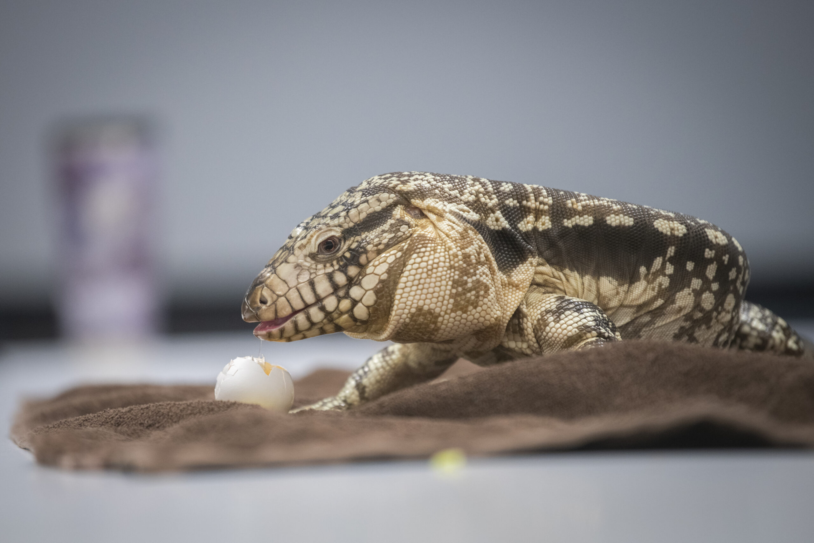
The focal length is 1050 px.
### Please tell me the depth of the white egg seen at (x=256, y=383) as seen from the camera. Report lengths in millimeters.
691 millimeters

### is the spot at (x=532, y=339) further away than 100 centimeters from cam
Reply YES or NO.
NO

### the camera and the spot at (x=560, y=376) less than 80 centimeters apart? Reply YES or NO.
YES

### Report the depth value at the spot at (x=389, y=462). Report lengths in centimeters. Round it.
53 centimeters

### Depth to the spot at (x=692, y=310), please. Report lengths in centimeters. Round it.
74 centimeters

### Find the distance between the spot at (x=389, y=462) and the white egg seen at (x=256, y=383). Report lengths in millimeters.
184 millimeters

